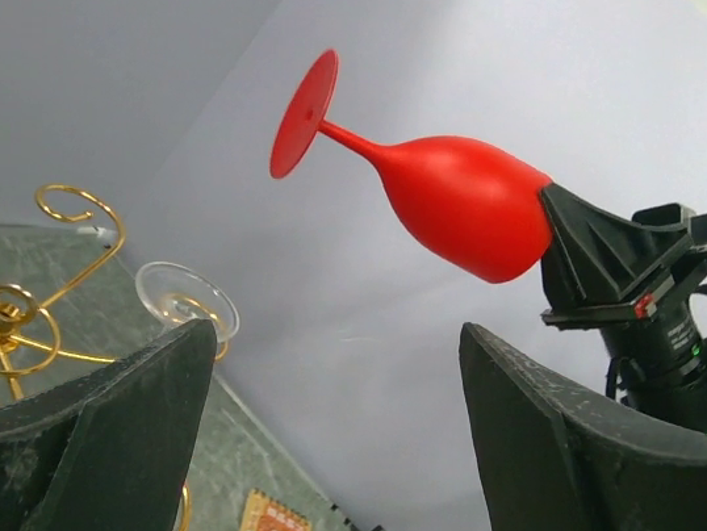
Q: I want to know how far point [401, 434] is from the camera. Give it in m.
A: 0.812 meters
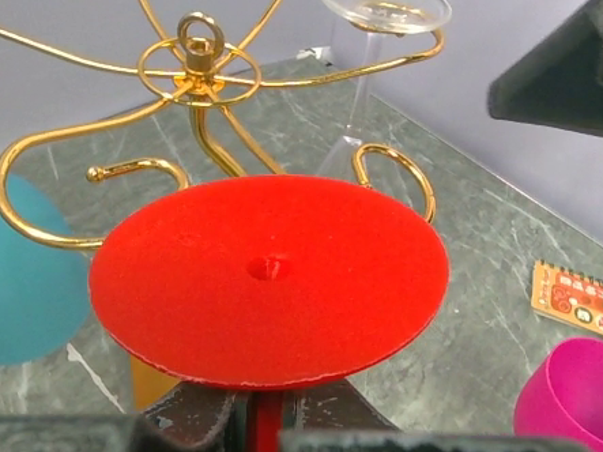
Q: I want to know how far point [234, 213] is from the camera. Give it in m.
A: 0.129 meters
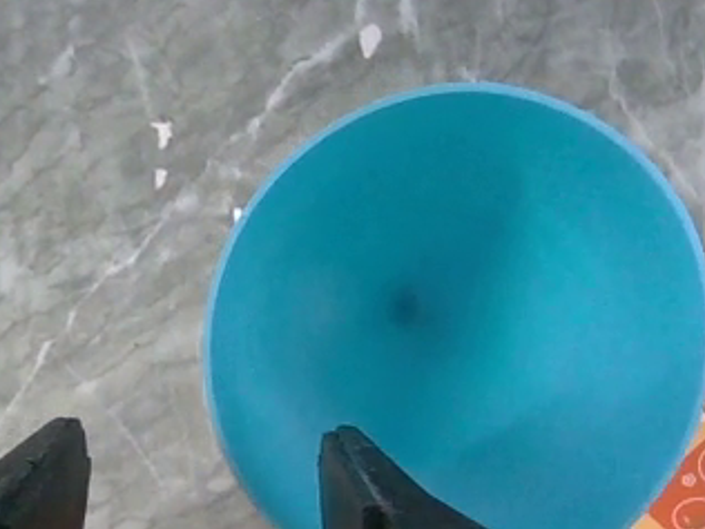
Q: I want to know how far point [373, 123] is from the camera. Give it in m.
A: 0.150 meters
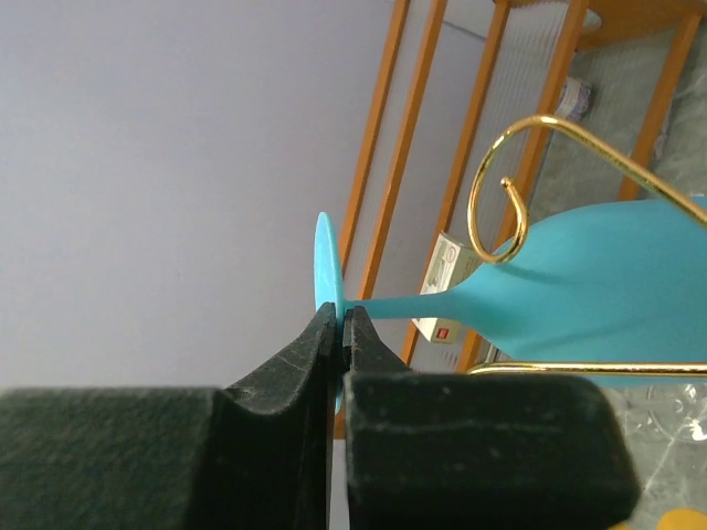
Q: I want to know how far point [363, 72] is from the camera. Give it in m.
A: 0.656 meters
